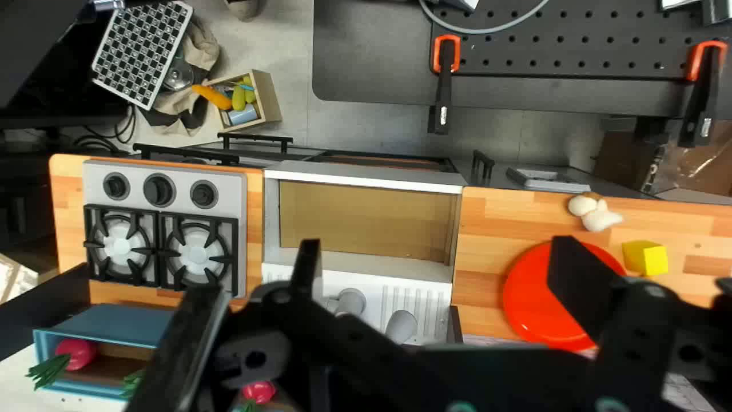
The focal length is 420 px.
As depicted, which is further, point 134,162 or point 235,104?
point 235,104

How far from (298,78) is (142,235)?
0.688m

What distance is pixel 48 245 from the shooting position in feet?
3.877

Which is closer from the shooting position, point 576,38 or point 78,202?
point 576,38

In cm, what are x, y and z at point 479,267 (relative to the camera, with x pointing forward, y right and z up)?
(67.3, 18.3, -9.9)

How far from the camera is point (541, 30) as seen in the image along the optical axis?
0.471m

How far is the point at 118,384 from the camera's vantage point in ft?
2.139

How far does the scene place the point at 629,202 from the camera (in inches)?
24.44

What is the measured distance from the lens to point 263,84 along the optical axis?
3.801 feet

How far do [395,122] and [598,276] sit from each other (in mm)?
1126

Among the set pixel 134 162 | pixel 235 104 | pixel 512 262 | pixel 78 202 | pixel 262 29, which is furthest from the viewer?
pixel 262 29

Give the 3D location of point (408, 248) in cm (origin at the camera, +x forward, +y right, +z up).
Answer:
(79.1, 8.1, -8.0)

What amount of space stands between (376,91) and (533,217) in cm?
31.4

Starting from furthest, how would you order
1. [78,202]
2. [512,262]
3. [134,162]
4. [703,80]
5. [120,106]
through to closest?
[120,106], [78,202], [134,162], [512,262], [703,80]

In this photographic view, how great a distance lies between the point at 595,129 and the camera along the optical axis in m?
1.140

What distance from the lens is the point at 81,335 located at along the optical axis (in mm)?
652

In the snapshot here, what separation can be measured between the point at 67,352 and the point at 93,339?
73mm

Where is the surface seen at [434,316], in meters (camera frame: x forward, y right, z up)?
(0.702, 0.116, -0.185)

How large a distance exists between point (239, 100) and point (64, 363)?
0.705m

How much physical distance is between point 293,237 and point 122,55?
0.780 meters

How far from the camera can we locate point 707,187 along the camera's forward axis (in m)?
1.057

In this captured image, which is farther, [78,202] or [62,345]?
[78,202]

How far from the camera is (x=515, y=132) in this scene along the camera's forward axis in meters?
1.171
